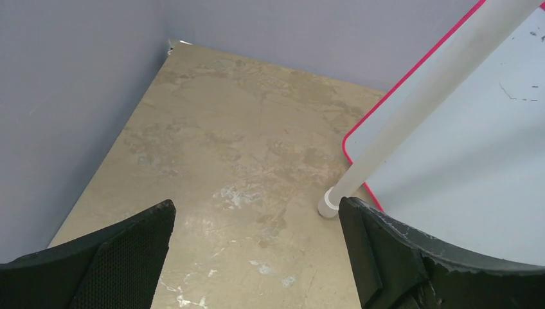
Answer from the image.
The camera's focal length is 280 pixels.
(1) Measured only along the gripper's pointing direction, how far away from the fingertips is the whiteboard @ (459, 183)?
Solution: Approximately 12.3 cm.
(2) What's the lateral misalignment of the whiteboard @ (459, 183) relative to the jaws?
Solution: 23.7 cm to the right.
